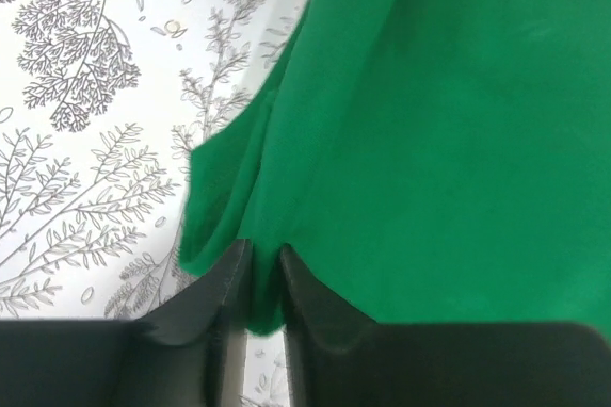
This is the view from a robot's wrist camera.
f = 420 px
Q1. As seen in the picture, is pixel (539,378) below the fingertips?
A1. Yes.

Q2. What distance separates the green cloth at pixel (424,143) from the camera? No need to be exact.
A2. I'd say 18 cm.

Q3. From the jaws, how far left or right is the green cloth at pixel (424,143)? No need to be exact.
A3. 7 cm to the right, roughly.

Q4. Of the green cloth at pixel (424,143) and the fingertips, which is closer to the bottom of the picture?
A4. The fingertips are nearer the bottom of the picture than the green cloth at pixel (424,143).

